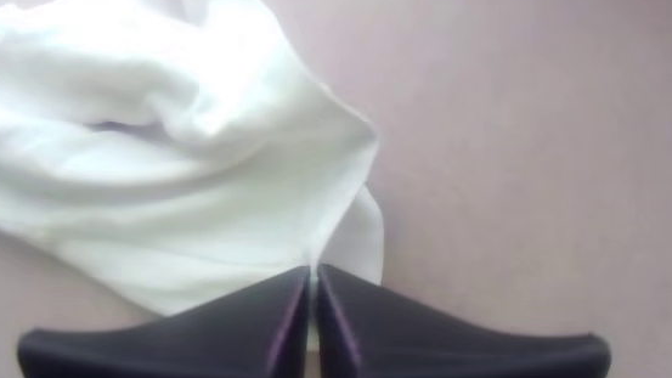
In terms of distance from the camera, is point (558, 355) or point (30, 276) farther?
point (30, 276)

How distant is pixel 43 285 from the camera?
8.86 inches

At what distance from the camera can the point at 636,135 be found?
11.4cm

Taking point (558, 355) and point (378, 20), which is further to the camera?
point (378, 20)

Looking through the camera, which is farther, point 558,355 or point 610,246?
point 610,246

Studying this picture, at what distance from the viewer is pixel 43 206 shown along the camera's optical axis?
0.536 ft

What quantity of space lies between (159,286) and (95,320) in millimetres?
94

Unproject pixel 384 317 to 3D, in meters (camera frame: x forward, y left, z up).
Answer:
(0.063, -0.008, -0.020)

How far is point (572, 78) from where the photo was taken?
0.123m

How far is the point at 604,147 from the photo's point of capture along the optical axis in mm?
119

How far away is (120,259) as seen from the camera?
0.512 ft

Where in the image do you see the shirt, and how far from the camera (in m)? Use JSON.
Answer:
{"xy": [135, 168], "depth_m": 0.146}

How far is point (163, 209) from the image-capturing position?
5.78 inches

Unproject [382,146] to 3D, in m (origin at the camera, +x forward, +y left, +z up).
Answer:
(0.147, -0.016, 0.015)

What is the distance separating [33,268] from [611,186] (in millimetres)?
325

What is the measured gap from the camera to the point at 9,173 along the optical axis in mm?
167

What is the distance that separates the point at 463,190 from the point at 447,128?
0.022 m

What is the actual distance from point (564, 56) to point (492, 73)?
2.7 cm
